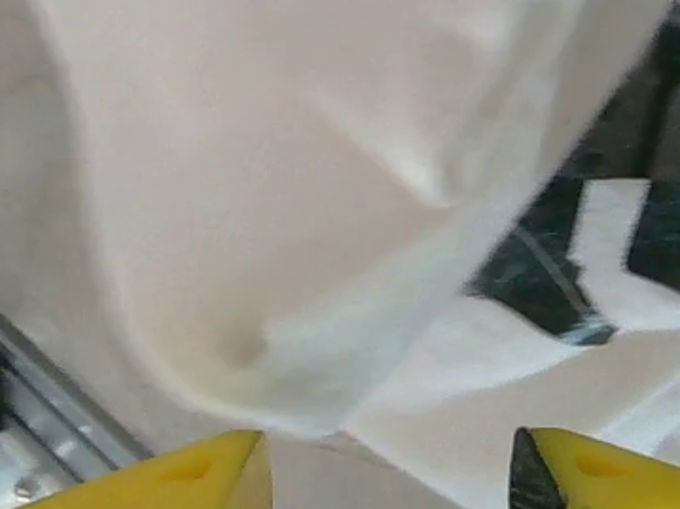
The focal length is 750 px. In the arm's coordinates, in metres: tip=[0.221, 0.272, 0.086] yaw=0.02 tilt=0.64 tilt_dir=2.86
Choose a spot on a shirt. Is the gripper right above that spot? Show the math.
Shirt: at (353, 72)
Where the gripper would land: (539, 334)
Gap right in the picture ≈ -0.058 m
Gap up in the picture ≈ 0.038 m
Picture right, in the arm's axes = (cos(yaw), sin(yaw)) = (cos(0.02), sin(0.02)) = (1.000, 0.020)
Picture up, in the arm's axes = (-sin(yaw), cos(yaw)) = (-0.020, 1.000)
Move = gap right × picture right + gap up × picture up = -0.058 × (1.000, 0.020) + 0.038 × (-0.020, 1.000) = (-0.059, 0.037) m
Goal = tip + move = (0.221, 0.272) + (-0.059, 0.037) = (0.162, 0.309) m
Length of the move = √((-0.059)² + 0.037²) = 0.070 m
Lined up (within 0.02 m)? 0.070 ≥ 0.02, so no
